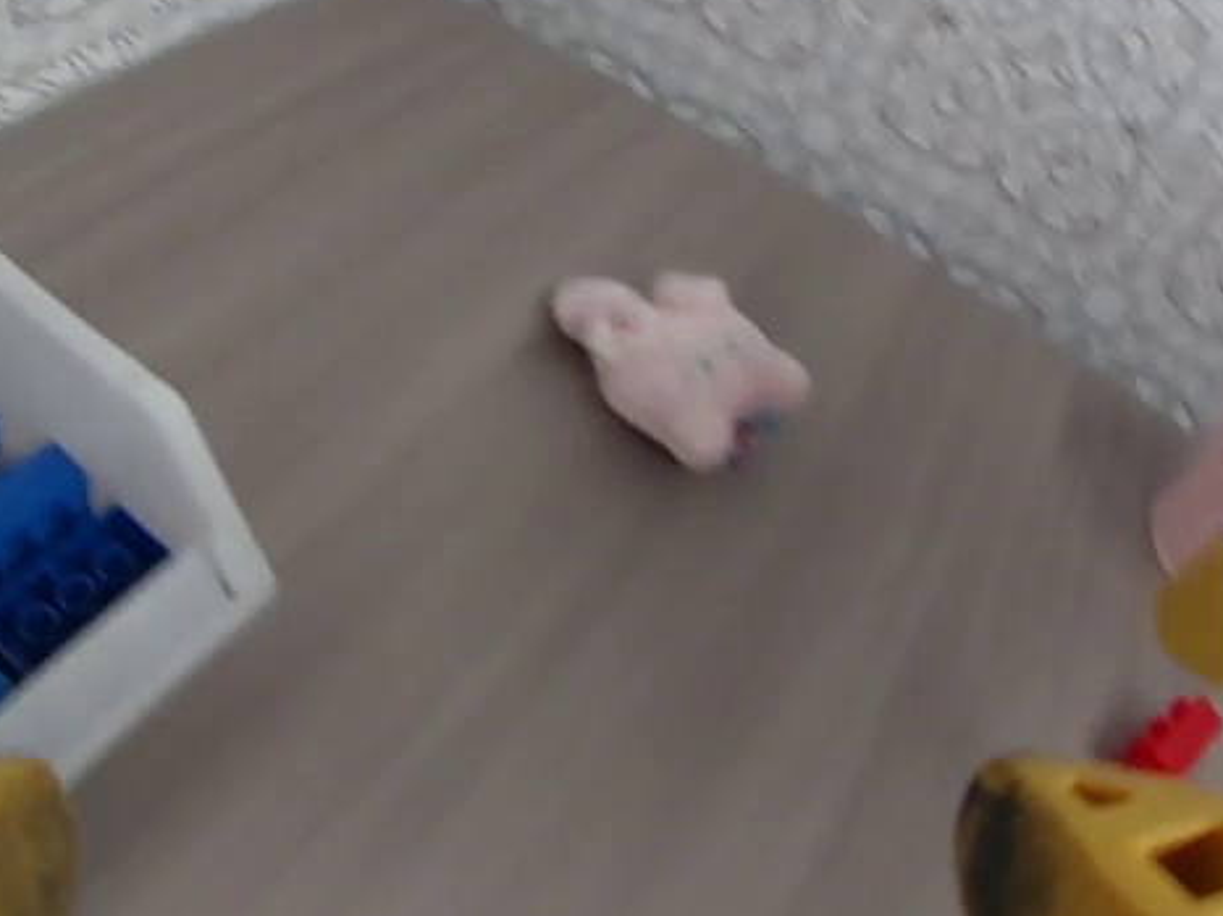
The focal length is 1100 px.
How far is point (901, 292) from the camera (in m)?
0.547
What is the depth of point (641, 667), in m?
0.352
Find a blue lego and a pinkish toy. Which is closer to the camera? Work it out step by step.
Blue lego: pixel (24, 513), depth ≈ 30.4 cm
Pinkish toy: pixel (688, 368), depth ≈ 41.1 cm
Compare the depths: 30.4 < 41.1
Answer: blue lego
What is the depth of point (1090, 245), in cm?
57.8
